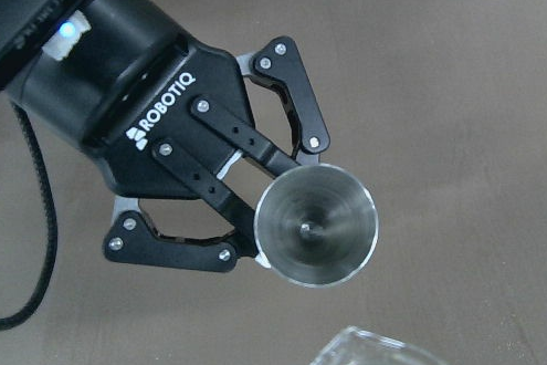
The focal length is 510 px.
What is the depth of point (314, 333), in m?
0.39
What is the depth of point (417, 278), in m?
0.39
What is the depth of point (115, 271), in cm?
41.7
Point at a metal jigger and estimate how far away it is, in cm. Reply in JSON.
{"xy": [316, 220], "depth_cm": 22.8}
